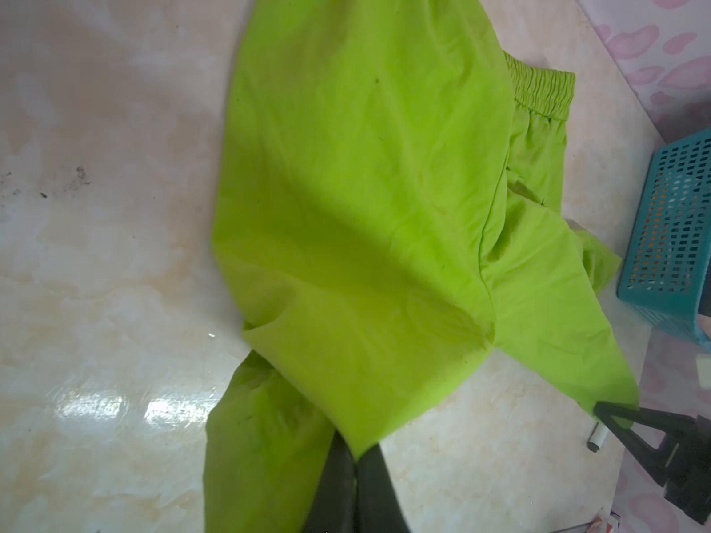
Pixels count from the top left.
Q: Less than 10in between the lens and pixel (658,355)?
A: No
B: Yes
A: A
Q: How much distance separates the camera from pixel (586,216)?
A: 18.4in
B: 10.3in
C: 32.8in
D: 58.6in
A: A
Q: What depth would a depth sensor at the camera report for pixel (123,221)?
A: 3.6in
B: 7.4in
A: B
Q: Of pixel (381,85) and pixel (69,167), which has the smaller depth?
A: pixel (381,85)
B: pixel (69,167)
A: B
